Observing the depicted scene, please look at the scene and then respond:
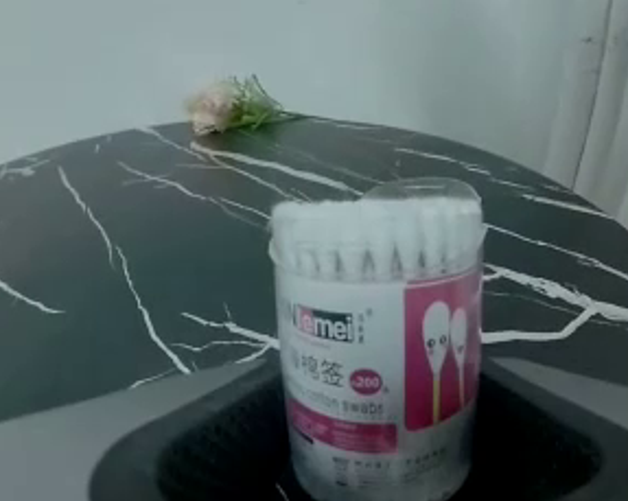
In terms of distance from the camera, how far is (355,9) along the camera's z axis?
1.767 feet

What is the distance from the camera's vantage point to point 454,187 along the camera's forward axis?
0.290m

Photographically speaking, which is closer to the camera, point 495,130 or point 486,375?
point 486,375

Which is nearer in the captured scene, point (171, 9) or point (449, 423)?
point (449, 423)

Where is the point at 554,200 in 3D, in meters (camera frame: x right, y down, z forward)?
(0.224, -0.042, 0.256)

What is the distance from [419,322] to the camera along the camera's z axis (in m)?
0.062

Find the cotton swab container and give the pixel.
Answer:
[377, 353]

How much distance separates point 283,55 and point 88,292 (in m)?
0.543

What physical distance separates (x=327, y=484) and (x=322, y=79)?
652 mm

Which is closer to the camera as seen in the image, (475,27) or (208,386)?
(208,386)

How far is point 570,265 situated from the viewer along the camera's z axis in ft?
0.577

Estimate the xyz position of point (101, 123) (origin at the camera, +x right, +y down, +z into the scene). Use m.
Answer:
(-0.400, -0.219, 0.551)

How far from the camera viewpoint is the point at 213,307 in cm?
17.3

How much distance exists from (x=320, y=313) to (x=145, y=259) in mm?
182

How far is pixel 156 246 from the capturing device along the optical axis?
22.5cm

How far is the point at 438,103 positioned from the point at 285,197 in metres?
0.574

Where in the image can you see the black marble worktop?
(12,283)

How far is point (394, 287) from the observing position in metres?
0.060

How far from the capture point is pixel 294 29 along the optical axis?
1.766ft
